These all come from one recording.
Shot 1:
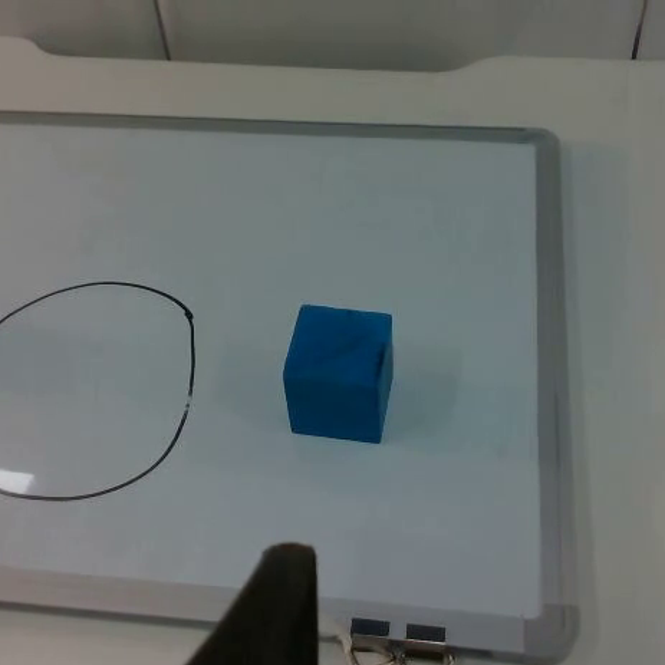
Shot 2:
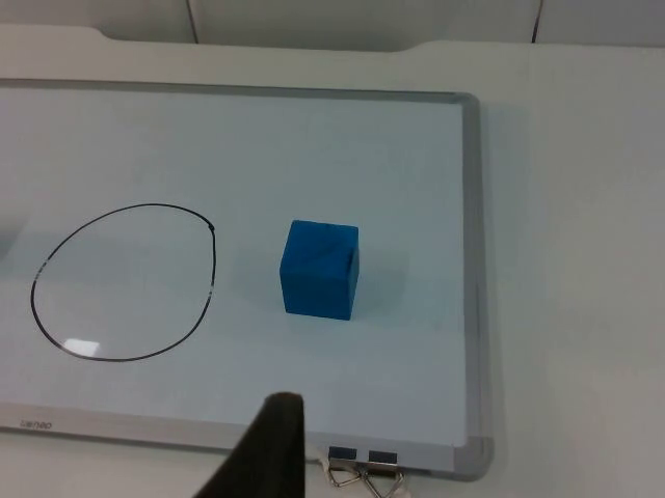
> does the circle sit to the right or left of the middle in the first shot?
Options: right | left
left
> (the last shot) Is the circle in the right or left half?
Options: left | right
left
